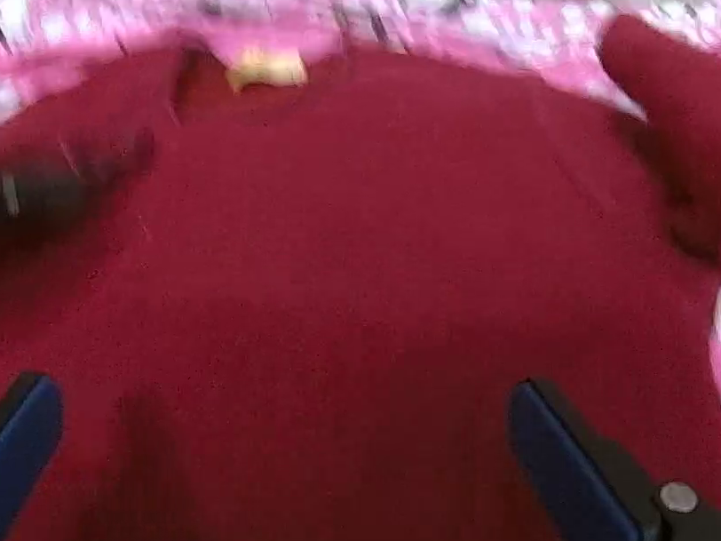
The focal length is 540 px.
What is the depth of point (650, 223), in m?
0.162
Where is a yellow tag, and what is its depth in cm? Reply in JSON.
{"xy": [282, 70], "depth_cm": 31.4}
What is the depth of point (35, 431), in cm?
9.5
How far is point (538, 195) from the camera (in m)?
0.187
